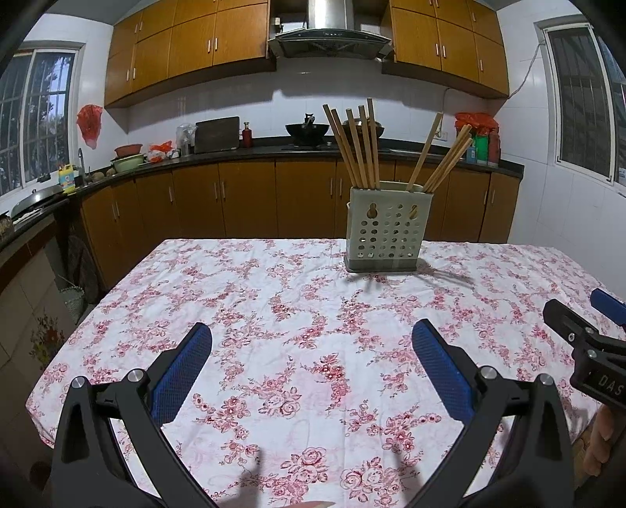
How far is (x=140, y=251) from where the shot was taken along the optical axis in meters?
1.611

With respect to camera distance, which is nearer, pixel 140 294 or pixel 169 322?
pixel 169 322

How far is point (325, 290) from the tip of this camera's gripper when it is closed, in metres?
0.236

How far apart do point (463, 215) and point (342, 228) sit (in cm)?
94.6

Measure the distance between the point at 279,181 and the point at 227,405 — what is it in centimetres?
143.7

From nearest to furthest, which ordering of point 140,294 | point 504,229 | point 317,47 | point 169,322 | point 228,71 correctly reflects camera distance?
point 169,322 → point 140,294 → point 317,47 → point 228,71 → point 504,229

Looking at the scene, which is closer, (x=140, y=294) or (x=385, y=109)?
(x=140, y=294)

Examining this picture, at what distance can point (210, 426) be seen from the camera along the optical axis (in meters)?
0.163

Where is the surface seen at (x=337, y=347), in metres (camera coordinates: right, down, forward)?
(0.029, 0.108, 0.262)

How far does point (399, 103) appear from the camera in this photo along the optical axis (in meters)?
1.703

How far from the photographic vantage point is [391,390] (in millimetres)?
205

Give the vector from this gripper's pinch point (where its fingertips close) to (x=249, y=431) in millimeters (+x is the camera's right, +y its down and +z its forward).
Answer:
(-55, 122, 34)

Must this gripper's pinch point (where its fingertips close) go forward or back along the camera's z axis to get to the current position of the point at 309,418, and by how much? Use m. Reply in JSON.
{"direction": "forward", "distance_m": 0.050}

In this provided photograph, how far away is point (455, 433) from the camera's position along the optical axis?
5.80 inches

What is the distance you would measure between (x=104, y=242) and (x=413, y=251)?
5.830 feet

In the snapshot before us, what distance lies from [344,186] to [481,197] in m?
1.080

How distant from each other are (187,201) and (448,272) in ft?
5.450

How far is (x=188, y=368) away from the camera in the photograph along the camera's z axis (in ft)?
0.276

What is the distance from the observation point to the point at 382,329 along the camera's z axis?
286mm

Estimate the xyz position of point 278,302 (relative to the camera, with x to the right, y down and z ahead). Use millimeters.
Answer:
(-48, 69, 336)

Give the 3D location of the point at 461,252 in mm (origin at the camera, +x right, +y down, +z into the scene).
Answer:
(345, -3, 481)

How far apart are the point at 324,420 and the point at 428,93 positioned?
7.829 feet

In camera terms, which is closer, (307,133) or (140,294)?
(140,294)

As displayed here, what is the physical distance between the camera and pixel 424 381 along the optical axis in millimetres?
209

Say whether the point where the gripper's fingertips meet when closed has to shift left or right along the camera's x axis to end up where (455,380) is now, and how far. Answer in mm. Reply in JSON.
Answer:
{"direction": "right", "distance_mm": 52}

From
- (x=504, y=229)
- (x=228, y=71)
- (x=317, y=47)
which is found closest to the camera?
(x=317, y=47)

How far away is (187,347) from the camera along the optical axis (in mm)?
88
